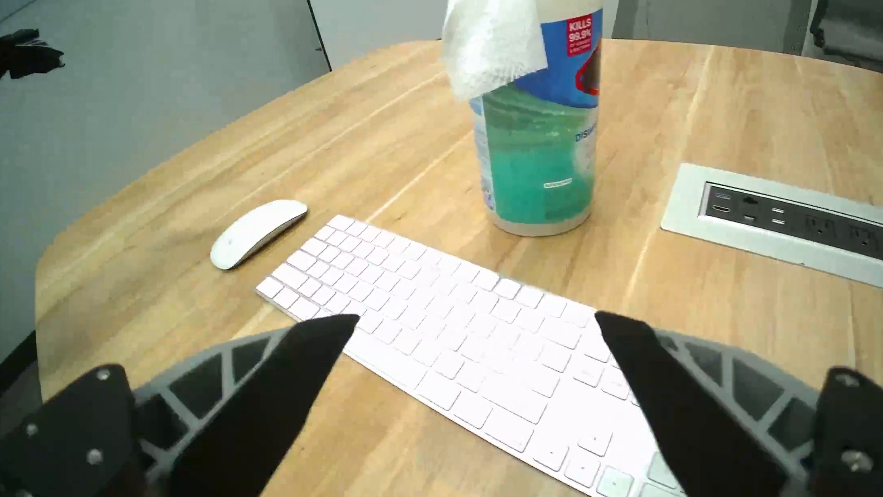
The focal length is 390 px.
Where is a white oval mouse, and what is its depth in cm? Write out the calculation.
Pixel: (263, 224)
Edges: (211, 261), (294, 200)
Size in pixels = sqrt((294 - 211)^2 + (261 - 200)^2) = 103 px
Real size: about 10.8 cm
Distance = focal length * real size / size in pixels = 390 * 10.8 / 103 = 40.9 cm
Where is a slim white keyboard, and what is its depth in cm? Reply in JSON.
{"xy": [506, 357], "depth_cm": 25.9}
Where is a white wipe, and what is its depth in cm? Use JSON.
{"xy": [499, 1], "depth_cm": 23.1}
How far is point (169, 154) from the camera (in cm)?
159.8
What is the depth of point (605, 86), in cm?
61.3
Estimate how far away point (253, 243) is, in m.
0.38
